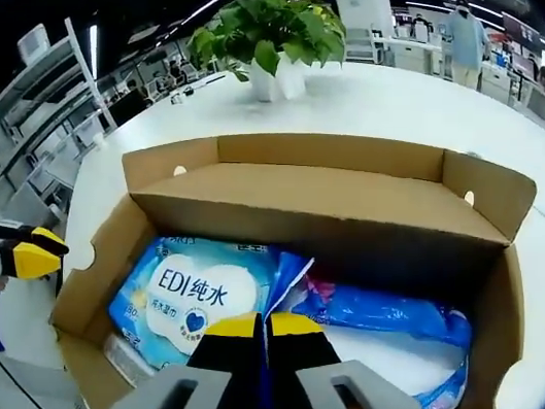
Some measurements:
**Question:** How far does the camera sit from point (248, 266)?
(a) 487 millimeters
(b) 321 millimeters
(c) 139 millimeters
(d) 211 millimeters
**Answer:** c

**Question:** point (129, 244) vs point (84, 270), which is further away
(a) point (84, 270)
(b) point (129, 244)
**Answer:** b

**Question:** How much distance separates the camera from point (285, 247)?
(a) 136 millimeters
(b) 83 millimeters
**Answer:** a

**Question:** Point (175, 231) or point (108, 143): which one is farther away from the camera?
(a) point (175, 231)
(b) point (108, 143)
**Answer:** b

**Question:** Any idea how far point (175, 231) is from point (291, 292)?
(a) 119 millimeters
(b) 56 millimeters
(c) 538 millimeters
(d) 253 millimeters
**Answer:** a

